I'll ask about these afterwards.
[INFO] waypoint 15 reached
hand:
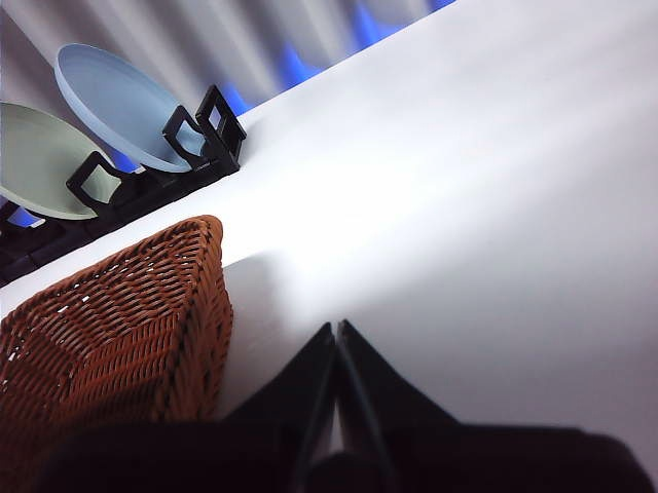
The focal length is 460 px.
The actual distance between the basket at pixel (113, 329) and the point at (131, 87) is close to 0.389 meters.
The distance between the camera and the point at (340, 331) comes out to 0.128 meters.
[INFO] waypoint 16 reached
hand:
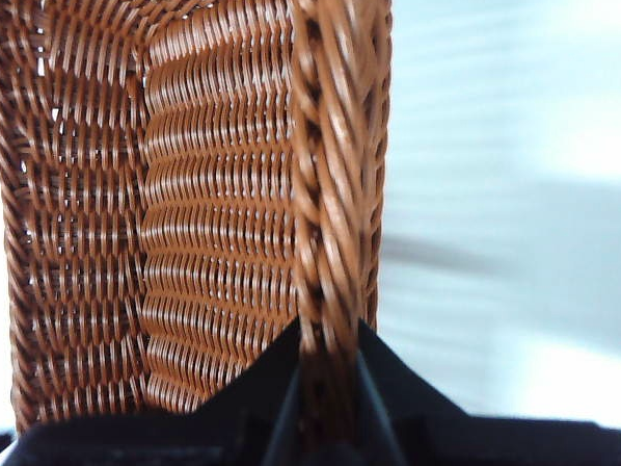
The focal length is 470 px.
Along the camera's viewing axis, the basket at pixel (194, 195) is 0.217 meters out.
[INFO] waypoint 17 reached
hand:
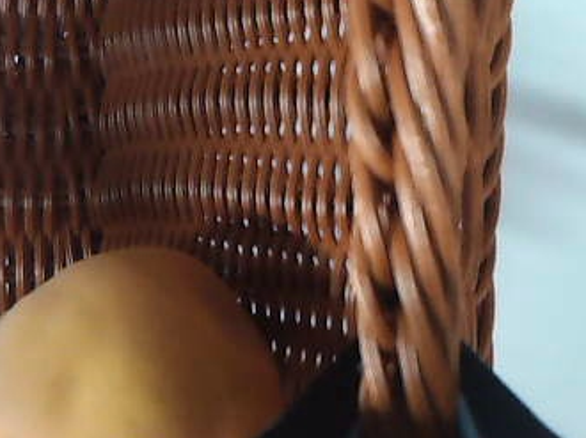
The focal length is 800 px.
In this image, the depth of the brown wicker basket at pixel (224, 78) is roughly 0.201 meters.
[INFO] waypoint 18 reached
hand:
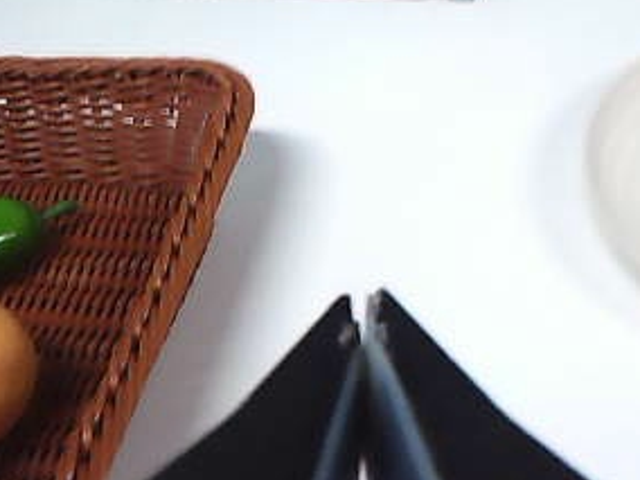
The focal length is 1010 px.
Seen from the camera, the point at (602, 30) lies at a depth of 0.547 meters.
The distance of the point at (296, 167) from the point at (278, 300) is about 0.085 meters.
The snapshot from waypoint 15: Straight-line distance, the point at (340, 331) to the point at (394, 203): 0.243 meters.
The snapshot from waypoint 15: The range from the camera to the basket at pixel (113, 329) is 0.371 meters.
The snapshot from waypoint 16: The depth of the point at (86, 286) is 0.235 meters.
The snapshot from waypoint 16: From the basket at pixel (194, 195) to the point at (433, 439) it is 0.178 meters.
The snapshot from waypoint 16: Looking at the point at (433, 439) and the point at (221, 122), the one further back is the point at (221, 122).
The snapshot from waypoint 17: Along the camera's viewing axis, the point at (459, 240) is 0.102 meters out.
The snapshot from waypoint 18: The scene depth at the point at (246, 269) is 0.460 meters.
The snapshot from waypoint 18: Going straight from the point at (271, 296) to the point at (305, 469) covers 0.358 meters.
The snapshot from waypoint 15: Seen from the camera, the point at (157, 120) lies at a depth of 0.630 meters.
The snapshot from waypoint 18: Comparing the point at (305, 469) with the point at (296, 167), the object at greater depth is the point at (296, 167).
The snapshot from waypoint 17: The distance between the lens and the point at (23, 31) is 0.234 meters.
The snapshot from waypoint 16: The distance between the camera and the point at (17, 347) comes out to 0.217 meters.
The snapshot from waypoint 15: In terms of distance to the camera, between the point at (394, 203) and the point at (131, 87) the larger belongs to the point at (131, 87).
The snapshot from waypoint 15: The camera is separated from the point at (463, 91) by 0.454 meters.
